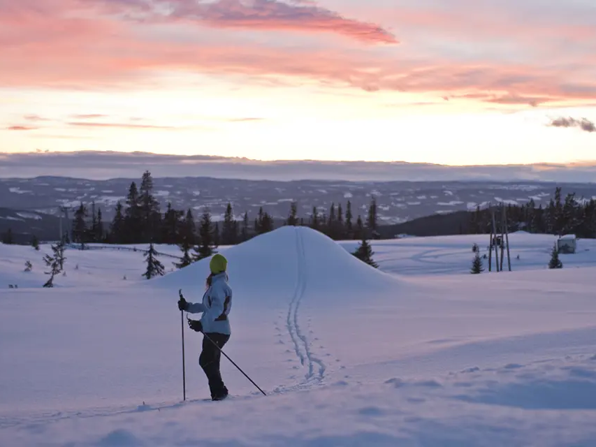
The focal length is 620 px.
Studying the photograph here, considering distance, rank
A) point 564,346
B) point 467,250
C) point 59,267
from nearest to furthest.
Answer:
point 564,346, point 59,267, point 467,250

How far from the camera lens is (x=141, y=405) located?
28.6 feet

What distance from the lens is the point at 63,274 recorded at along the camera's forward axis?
40677mm

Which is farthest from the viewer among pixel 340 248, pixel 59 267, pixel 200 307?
pixel 59 267

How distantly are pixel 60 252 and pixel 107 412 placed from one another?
113 feet

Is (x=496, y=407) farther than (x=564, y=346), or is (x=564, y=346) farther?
(x=564, y=346)

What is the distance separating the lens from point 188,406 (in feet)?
24.4

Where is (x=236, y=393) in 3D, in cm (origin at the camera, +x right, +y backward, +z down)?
(-96, -965, 265)

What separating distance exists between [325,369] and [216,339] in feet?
10.3

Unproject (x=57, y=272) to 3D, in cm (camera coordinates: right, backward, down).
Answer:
(-1465, -3810, 301)

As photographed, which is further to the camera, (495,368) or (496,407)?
(495,368)

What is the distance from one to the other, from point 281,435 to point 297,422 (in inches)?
16.2

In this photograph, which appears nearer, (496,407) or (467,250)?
(496,407)

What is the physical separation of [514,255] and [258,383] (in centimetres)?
6479

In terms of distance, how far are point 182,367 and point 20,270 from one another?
3174 cm

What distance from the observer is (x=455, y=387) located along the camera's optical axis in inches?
291

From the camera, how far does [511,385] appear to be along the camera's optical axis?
24.0 ft

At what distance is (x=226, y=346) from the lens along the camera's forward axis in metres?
13.8

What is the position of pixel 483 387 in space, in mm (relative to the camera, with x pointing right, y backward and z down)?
(2214, -7294, 1952)

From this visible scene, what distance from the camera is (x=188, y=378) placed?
1116cm

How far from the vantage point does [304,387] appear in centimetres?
963

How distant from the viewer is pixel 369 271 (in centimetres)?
2849

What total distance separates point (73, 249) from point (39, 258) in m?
11.2
